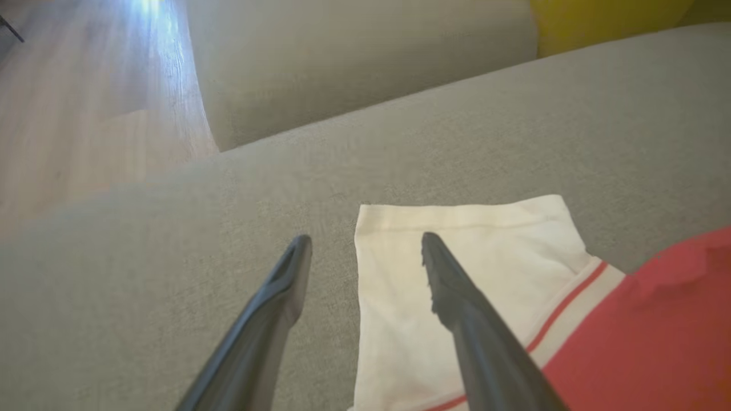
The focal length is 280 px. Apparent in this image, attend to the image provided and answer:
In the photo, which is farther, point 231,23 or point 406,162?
point 231,23

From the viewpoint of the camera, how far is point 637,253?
0.169 metres

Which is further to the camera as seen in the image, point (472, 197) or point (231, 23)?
point (231, 23)

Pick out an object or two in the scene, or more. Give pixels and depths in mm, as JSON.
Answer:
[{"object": "white sleeve", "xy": [513, 250], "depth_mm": 170}]

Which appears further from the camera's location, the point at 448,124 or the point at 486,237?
the point at 448,124

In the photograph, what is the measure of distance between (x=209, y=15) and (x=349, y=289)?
1.744 ft

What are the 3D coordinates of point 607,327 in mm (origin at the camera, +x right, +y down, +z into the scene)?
(130, 59, 144)

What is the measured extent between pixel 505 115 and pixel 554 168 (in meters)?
0.071

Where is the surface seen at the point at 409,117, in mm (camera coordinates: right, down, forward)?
(42, -96, 263)

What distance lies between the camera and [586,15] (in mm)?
434

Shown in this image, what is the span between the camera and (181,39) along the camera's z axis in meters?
1.109

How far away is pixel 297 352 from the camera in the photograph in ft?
0.503

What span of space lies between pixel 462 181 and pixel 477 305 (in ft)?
0.488

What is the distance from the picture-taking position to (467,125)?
24.6cm

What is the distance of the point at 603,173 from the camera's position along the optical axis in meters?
0.202

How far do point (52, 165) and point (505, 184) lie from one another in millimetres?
1168

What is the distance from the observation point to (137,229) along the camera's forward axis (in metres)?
0.212

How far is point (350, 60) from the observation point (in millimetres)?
376
